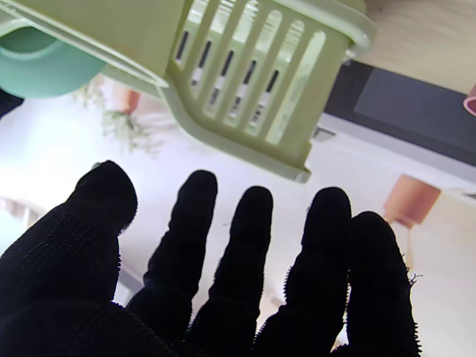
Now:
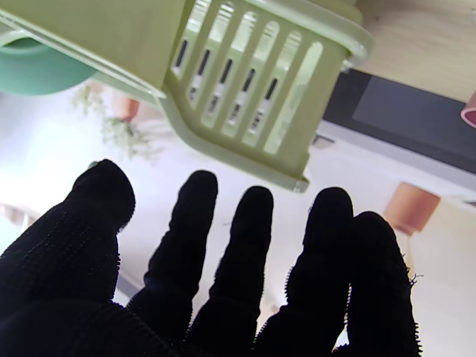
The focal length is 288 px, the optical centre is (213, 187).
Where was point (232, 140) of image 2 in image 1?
[234, 132]
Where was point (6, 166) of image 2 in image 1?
[6, 160]
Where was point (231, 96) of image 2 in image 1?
[232, 88]
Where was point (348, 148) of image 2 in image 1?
[349, 141]
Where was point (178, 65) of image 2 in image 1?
[179, 57]
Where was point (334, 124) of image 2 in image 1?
[335, 116]
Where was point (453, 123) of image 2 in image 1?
[454, 114]
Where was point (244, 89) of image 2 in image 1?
[245, 82]
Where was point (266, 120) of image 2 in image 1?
[267, 113]
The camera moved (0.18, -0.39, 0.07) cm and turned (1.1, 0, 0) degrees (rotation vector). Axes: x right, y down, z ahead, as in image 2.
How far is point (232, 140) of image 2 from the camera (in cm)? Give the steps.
In image 1: (234, 132)
Lens distortion: small
With the camera's turn undone = (234, 132) rotated by (-1.1, 0, 0) degrees = (234, 138)
Parallax in x = 234 − 232 = 2 px, too small to triangulate
Depth ≈ 25.2 cm
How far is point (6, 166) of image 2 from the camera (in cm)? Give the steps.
In image 1: (6, 160)
Lens distortion: small
With the camera's turn undone = (6, 160) rotated by (-1.1, 0, 0) degrees = (6, 166)
Parallax in x = 6 − 6 = 0 px, too small to triangulate
Depth ≈ 100.1 cm
